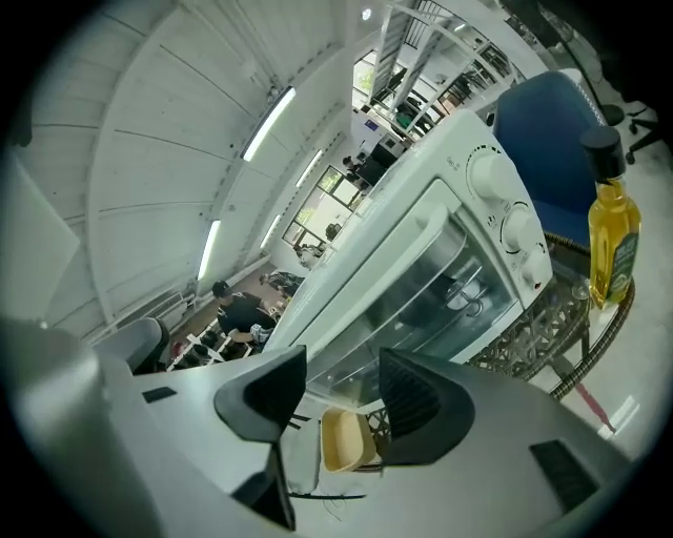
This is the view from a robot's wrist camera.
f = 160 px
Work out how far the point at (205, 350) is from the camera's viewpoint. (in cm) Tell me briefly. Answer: Looking through the camera, the point at (205, 350) is about 190.9 cm away.
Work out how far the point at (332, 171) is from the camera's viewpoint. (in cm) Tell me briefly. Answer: Looking through the camera, the point at (332, 171) is about 378.7 cm away.
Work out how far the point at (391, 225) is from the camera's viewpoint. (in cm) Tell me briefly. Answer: Looking through the camera, the point at (391, 225) is about 11.8 cm away.
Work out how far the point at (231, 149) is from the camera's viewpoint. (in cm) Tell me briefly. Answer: Looking through the camera, the point at (231, 149) is about 175.3 cm away.
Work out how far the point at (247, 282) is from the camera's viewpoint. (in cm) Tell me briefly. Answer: Looking through the camera, the point at (247, 282) is about 407.4 cm away.
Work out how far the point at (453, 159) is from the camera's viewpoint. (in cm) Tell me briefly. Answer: Looking through the camera, the point at (453, 159) is about 9.0 cm away.
